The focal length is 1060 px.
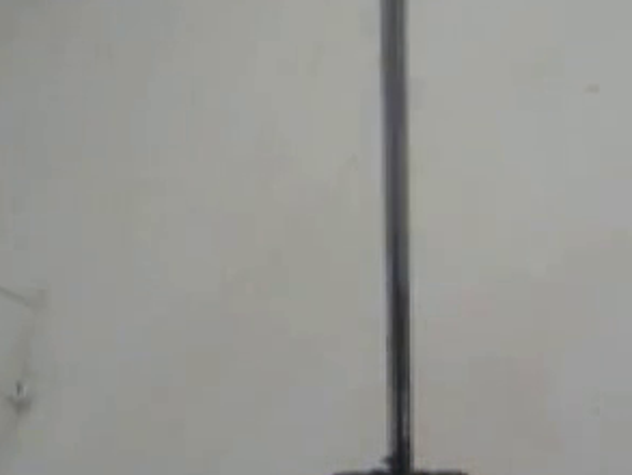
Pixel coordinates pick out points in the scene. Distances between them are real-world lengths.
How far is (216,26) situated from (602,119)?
0.087 meters

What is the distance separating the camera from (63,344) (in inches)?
9.16

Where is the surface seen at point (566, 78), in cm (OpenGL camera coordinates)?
(5.5, 3.5, -23.3)

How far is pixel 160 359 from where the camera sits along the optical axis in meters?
0.233

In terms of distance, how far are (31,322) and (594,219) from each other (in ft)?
0.409

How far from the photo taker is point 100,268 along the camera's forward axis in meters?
0.233

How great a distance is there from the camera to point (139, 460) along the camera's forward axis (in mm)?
233

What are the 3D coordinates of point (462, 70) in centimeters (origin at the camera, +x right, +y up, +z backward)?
(3.2, 3.7, -23.3)

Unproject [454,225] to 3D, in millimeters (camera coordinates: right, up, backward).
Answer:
(31, 3, -233)

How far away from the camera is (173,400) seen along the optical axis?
233 millimetres

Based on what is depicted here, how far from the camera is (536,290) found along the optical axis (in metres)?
0.233

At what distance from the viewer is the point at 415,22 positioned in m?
0.233

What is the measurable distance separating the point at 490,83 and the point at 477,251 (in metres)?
0.037

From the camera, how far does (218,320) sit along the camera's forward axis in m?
0.233

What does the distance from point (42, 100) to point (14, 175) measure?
0.056ft

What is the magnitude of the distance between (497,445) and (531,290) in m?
0.035

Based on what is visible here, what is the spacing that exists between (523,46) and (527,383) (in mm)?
74

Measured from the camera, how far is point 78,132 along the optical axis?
23.3cm
